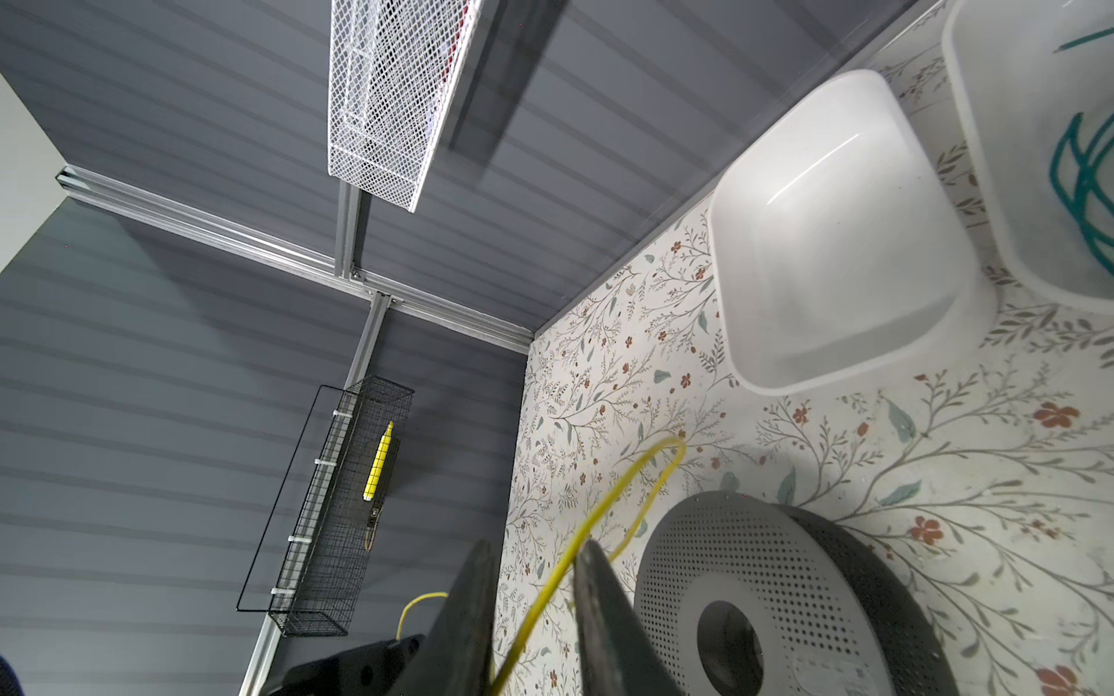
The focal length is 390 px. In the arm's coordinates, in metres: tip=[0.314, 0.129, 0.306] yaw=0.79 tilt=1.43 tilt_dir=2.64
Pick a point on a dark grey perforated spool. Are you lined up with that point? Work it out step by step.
Dark grey perforated spool: pixel (729, 549)
Going straight down, the gripper lands at: (1051, 661)
Offset right in the picture ≈ -0.113 m
Offset up in the picture ≈ 0.071 m
Picture right, in the arm's axes = (cos(yaw), sin(yaw)) = (cos(0.79), sin(0.79)) = (0.704, 0.710)
Picture up, in the arm's axes = (-sin(yaw), cos(yaw)) = (-0.710, 0.704)
Move = offset right · picture right + offset up · picture up = -0.113 · (0.704, 0.710) + 0.071 · (-0.710, 0.704) = (-0.130, -0.030) m
Target = tip + move = (0.314, 0.129) + (-0.130, -0.030) = (0.184, 0.099) m
Length of the move = √((-0.130)² + (-0.030)²) = 0.133 m
Lined up (within 0.02 m)? 0.133 ≥ 0.02, so no
